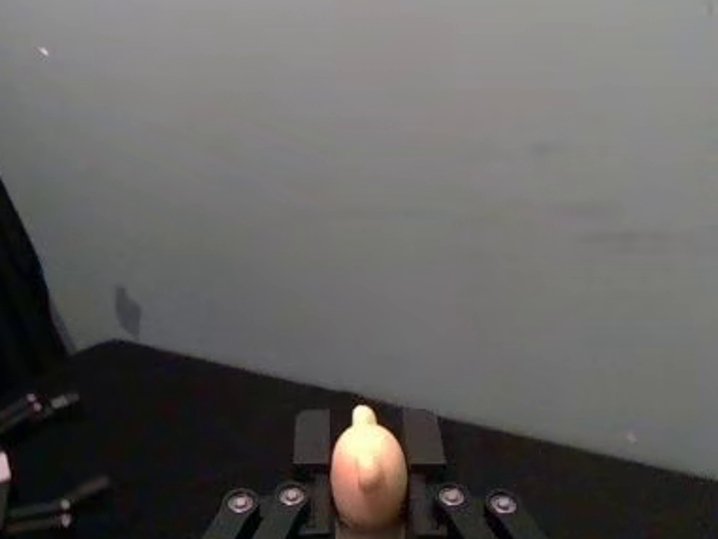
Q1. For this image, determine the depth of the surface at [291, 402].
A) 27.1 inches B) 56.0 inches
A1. A

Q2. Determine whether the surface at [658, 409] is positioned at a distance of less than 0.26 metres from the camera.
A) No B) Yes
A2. A

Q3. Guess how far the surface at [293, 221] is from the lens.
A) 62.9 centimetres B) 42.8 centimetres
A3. A

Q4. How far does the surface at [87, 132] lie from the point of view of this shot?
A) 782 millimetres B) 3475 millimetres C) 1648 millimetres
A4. A

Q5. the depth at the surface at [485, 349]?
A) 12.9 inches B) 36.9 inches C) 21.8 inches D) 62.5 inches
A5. C

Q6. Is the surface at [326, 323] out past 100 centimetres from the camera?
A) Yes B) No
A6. B

